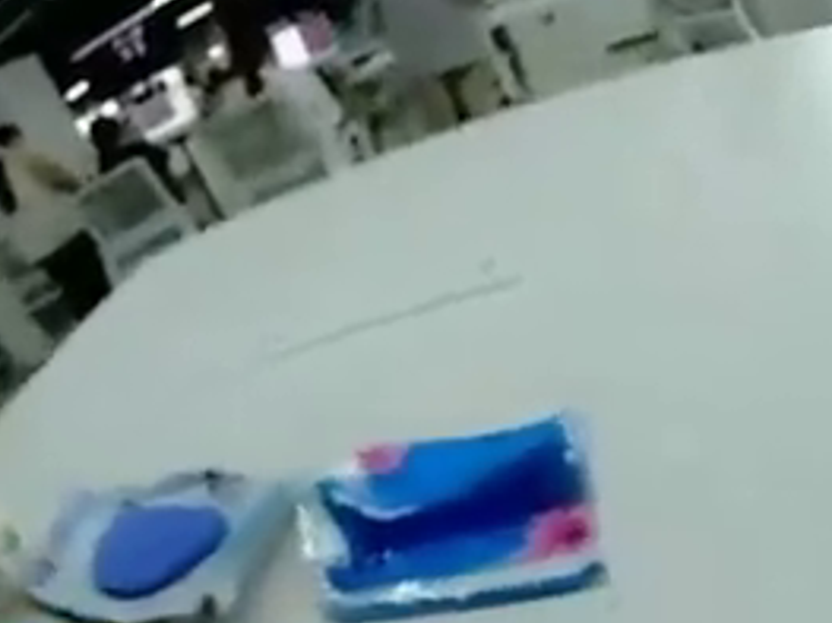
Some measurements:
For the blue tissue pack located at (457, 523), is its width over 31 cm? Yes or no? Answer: no
